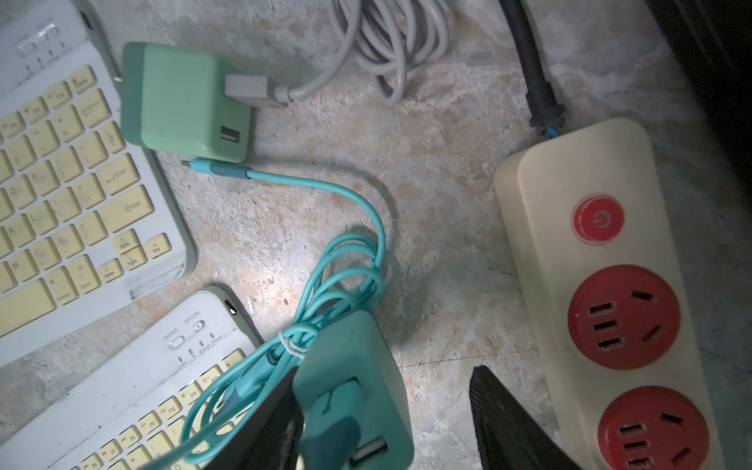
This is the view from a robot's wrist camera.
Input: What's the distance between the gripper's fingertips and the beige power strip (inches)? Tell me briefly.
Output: The distance separating the beige power strip from the fingertips is 3.8 inches.
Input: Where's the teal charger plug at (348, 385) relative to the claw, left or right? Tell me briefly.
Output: The lateral correction needed for the teal charger plug at (348, 385) is to the left.
